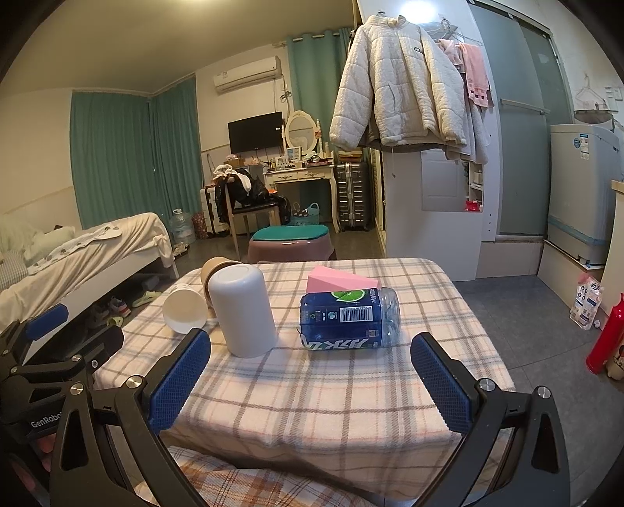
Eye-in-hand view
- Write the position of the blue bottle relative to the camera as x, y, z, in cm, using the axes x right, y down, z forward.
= 3.9, 6.1, 24.5
